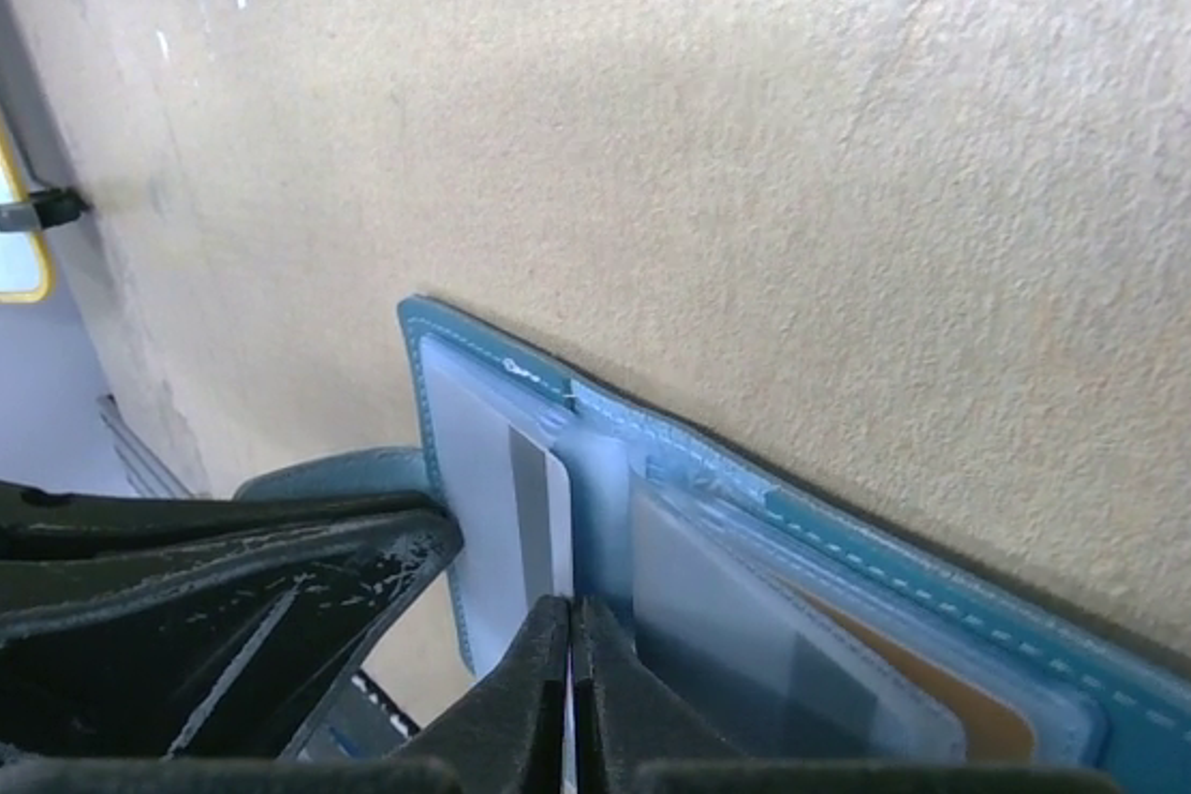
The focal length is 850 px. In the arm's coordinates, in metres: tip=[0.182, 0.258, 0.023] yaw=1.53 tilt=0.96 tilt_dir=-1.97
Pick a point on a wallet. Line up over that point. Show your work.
Wallet: at (822, 638)
Spot straight below the gripper: (626, 584)
Error right in the image ~ 0.048 m
Error up in the image ~ 0.026 m (measured in the arm's xy plane; from this camera angle, the point appears below the landing spot)
Image right, in the arm's axes = (cos(yaw), sin(yaw)) = (cos(1.53), sin(1.53)) = (0.041, 0.999)
Image up, in the arm's axes = (-sin(yaw), cos(yaw)) = (-0.999, 0.041)
Move = error right * image right + error up * image up = 0.048 * (0.041, 0.999) + 0.026 * (-0.999, 0.041) = (-0.024, 0.049) m
Goal = tip + move = (0.182, 0.258) + (-0.024, 0.049) = (0.158, 0.307) m
Length of the move = sqrt((-0.024)**2 + 0.049**2) = 0.055 m
Already lined up (within 0.02 m)? 0.055 >= 0.02, so no
